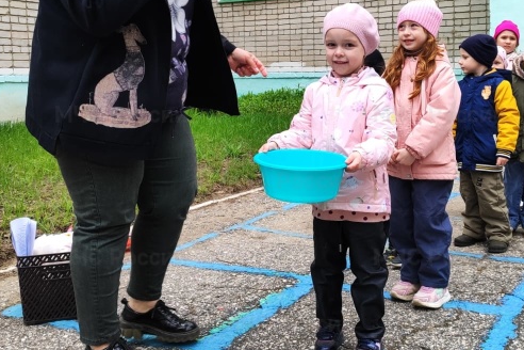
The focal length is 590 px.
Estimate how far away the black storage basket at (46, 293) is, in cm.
288.3
